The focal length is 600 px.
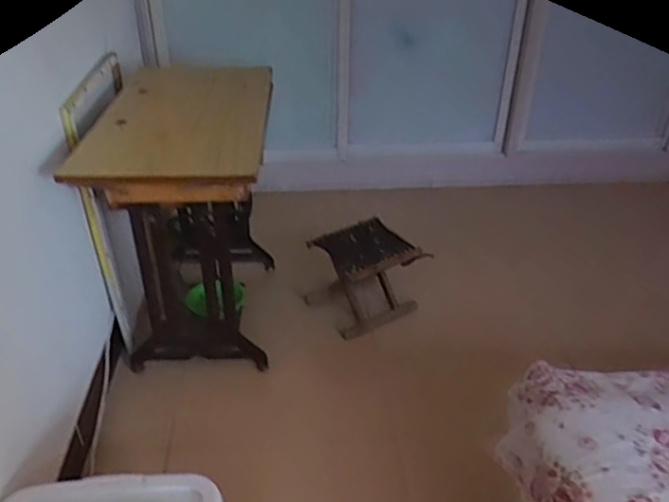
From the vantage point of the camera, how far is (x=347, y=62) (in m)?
2.672

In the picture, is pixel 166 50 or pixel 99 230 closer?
pixel 99 230

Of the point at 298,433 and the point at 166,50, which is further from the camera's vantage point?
the point at 166,50

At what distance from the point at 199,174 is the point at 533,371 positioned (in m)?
0.834

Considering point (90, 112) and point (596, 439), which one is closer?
point (596, 439)

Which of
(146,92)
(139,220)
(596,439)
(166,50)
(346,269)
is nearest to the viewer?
(596,439)

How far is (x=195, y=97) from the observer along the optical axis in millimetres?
1791

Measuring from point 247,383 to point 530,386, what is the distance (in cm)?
93.5

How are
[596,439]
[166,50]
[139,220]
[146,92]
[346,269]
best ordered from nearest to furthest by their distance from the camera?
[596,439] → [139,220] → [146,92] → [346,269] → [166,50]

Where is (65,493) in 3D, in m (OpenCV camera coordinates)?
(-0.481, 0.435, 1.080)

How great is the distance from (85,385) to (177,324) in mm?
298

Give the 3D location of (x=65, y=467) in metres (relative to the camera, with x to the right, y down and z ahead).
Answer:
(-0.626, 0.505, 1.406)

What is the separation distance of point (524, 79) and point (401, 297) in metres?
1.178

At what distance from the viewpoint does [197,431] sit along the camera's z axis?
1.799 metres

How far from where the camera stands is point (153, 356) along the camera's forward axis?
1.848 meters

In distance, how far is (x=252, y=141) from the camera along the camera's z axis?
150.4 centimetres

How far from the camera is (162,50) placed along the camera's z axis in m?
2.468

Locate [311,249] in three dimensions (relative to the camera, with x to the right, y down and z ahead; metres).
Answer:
(-0.082, -0.005, 2.132)

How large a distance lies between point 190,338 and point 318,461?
530 millimetres

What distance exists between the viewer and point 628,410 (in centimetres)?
111.8

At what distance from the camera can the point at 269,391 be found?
6.181 ft

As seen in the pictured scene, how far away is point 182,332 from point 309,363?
1.413 feet

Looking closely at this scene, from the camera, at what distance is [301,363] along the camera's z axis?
1964 millimetres
